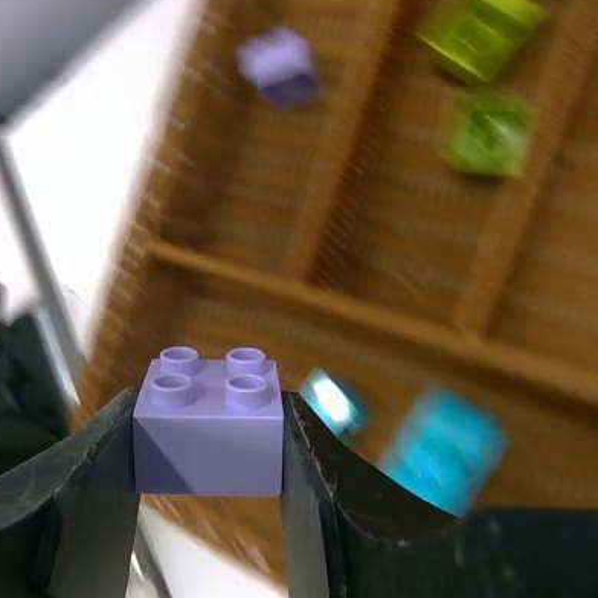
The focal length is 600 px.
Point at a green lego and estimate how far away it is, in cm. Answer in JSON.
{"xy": [493, 121], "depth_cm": 28.3}
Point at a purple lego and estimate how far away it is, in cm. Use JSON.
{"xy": [206, 414], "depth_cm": 12.4}
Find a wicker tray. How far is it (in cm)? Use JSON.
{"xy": [315, 235], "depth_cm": 28.9}
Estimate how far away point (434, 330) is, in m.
0.256
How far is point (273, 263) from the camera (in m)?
0.349
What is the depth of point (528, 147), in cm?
26.7
